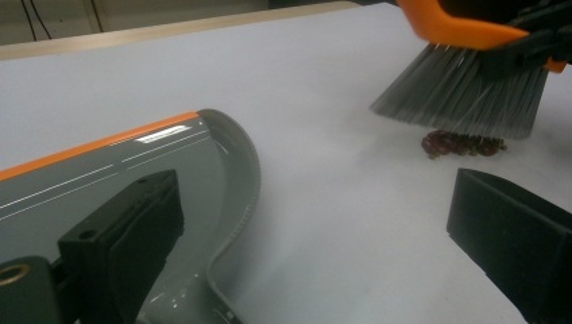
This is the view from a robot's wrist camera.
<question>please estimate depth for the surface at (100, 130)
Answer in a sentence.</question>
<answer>I'd estimate 22.6 centimeters.</answer>
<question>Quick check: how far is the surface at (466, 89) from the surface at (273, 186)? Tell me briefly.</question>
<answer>Roughly 15.5 centimeters.</answer>
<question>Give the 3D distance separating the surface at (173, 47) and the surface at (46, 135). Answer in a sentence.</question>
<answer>My estimate is 18.0 centimeters.</answer>
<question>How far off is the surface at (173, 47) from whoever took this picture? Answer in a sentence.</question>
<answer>It's roughly 34.5 centimeters from the lens.</answer>
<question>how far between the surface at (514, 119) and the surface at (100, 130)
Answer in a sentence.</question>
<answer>I'd say 31.9 centimeters.</answer>
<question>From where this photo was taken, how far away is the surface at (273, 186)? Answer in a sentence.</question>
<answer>It's 20.3 centimeters away.</answer>
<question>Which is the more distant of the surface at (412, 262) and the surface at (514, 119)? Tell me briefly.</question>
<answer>Farther: the surface at (514, 119)</answer>
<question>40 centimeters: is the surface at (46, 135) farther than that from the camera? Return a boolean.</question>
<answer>False</answer>
